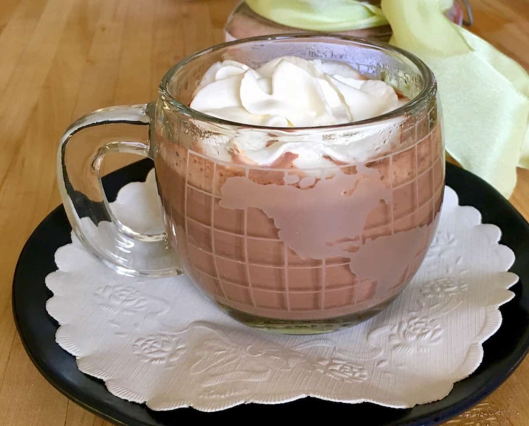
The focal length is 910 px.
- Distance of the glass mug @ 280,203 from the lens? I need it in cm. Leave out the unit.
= 26.7
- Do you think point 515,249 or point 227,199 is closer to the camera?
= point 227,199
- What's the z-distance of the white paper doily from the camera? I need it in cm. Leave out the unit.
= 28.2
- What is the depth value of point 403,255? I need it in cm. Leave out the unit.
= 28.9
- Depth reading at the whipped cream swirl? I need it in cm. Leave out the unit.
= 28.8
